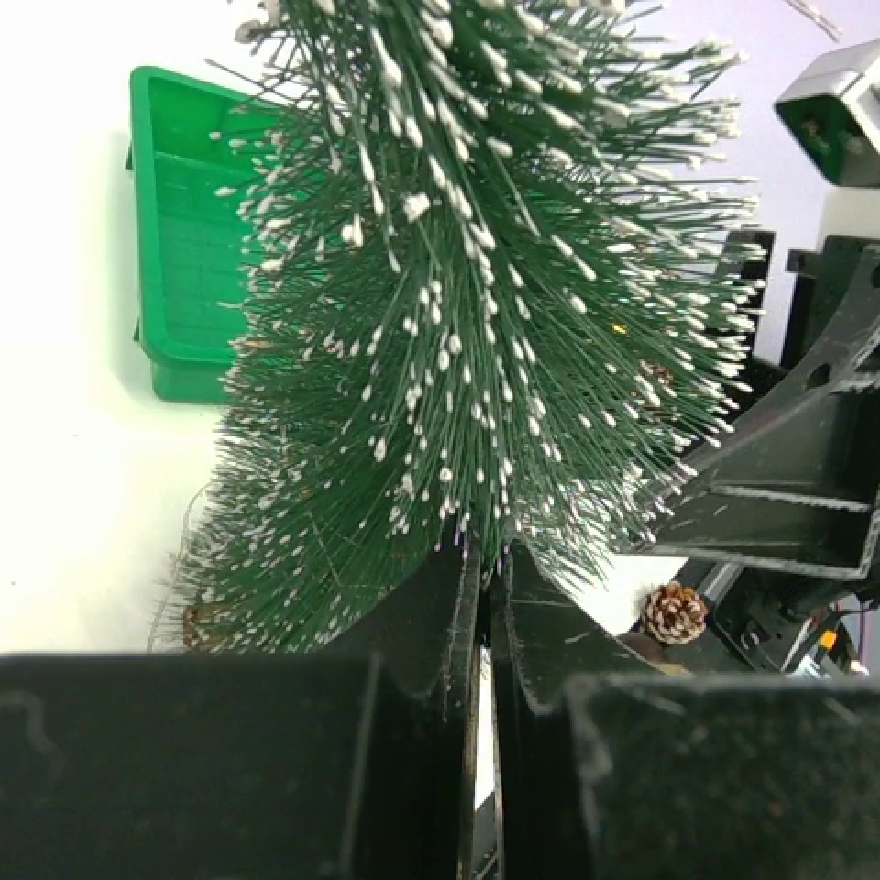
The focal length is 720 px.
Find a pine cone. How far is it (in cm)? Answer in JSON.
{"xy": [671, 615], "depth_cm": 51.4}
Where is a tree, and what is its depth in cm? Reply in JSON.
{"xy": [495, 338], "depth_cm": 12.1}
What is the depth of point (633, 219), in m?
0.125
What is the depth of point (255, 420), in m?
0.176
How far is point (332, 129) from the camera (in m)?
0.116
